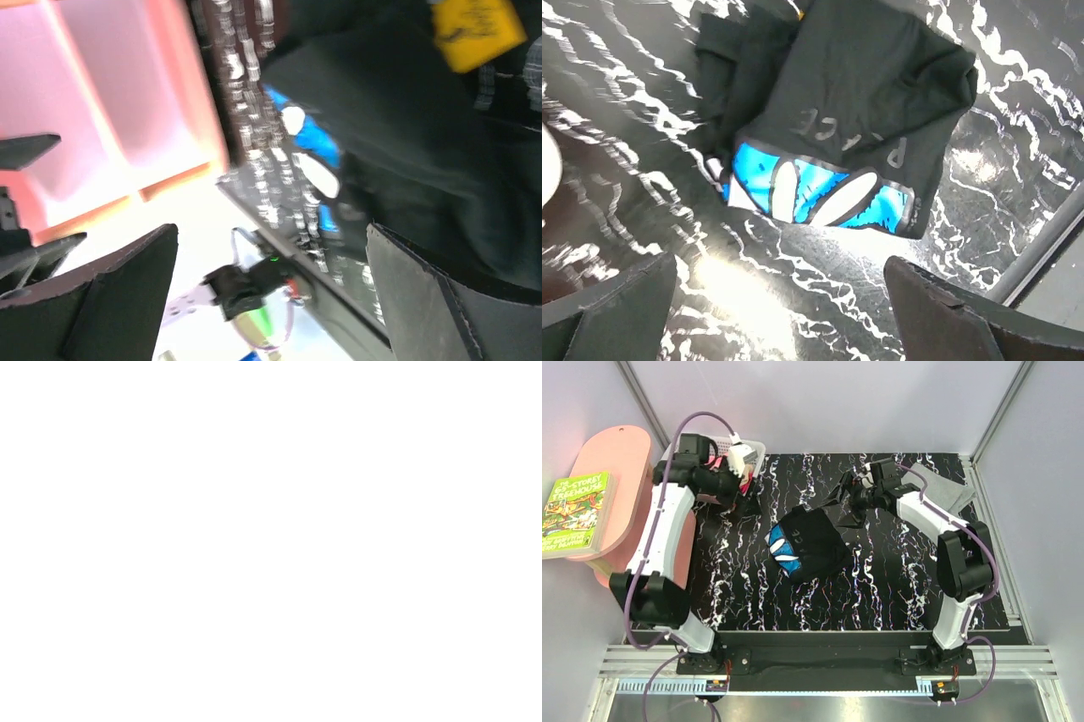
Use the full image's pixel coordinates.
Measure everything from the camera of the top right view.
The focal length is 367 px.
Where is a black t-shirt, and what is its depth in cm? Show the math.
Location: (859, 74)
Opposite edges: (697, 90), (956, 123)
Size in the image = √((956 − 697)² + (123 − 90)²) = 261 px
Real size ≈ 25.7 cm
Depth = focal length × real size ÷ size in the image = 367 × 25.7 ÷ 261 = 36.1 cm
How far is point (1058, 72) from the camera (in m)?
0.422
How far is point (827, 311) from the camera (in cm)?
40.4
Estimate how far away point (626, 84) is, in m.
0.355
